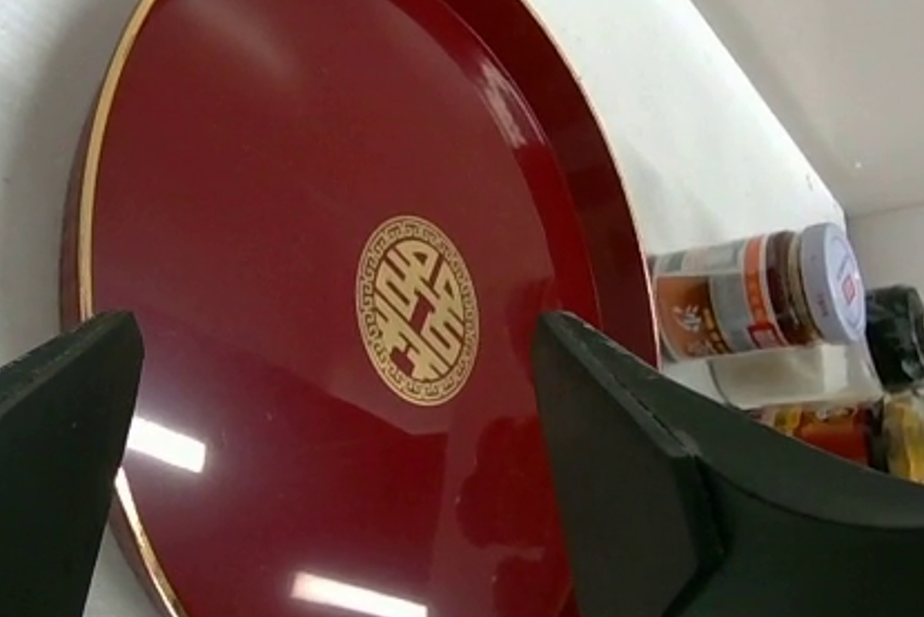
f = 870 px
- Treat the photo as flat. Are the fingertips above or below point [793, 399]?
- above
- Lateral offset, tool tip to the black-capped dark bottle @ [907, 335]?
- 29.4 cm right
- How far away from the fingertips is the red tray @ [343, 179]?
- 15.9 cm
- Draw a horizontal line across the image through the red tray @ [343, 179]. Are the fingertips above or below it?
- below
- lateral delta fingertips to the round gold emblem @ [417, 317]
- 2.6 cm right
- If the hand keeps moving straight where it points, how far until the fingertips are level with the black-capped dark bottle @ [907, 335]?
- 16.6 cm
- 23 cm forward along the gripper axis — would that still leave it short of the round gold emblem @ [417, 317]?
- no
